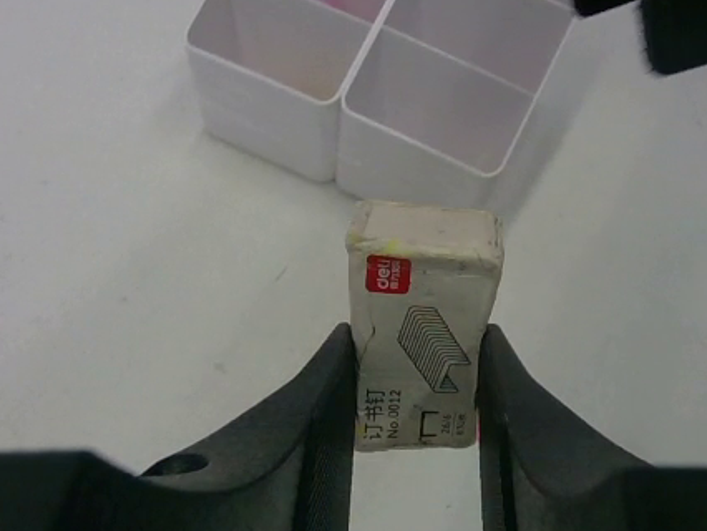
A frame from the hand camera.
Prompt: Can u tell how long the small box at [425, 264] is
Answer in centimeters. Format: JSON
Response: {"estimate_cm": 5.3}

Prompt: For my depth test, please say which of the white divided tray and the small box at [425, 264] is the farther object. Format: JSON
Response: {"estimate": "white divided tray"}

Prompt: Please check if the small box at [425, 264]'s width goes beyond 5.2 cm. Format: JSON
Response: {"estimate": false}

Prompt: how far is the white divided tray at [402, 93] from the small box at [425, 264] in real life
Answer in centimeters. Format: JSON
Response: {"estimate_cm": 27.8}

